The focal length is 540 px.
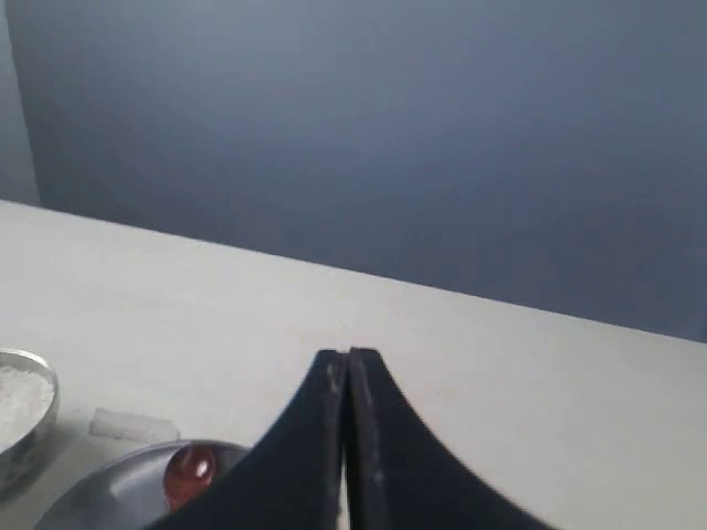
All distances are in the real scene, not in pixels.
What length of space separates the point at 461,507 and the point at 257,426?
1.572 feet

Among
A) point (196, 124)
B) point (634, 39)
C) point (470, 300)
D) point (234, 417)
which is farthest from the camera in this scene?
point (196, 124)

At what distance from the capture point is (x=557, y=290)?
100.7 centimetres

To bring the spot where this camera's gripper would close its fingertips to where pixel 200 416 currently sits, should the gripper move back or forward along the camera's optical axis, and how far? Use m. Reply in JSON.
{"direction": "forward", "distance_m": 0.394}

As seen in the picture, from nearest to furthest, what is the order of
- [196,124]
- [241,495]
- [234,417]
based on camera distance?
[241,495] < [234,417] < [196,124]

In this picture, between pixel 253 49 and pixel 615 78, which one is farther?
pixel 253 49

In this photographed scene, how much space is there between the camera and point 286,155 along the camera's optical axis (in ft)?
3.254

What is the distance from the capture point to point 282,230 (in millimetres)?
1058

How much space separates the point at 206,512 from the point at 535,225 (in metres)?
0.964

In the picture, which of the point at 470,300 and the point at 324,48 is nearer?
the point at 470,300

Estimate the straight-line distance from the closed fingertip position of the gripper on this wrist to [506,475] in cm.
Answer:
42.8

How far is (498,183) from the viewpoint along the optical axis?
94.0cm

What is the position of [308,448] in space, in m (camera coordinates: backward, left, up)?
(-0.077, 0.006, -0.029)

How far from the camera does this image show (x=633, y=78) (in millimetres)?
834

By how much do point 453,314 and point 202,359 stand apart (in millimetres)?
320

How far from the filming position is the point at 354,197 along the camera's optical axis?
1.001 meters

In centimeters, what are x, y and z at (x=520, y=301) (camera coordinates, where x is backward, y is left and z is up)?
(-103.0, -31.8, -11.2)

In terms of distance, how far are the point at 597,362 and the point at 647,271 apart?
0.400 m

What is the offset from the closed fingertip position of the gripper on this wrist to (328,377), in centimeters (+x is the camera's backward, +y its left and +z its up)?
(2.1, 0.4, 0.7)

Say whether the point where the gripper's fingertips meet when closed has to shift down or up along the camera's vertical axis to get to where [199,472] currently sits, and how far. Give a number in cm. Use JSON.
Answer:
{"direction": "down", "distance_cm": 15.5}

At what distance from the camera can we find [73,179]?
3.661 ft

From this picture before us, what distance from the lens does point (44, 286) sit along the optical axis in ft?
2.244

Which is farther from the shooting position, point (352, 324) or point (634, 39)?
point (634, 39)

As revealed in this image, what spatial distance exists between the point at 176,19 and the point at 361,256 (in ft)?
1.731

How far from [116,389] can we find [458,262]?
654mm

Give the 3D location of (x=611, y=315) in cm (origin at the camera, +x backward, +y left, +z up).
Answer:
(-100.9, -47.7, -13.3)

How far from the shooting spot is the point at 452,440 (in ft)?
1.699
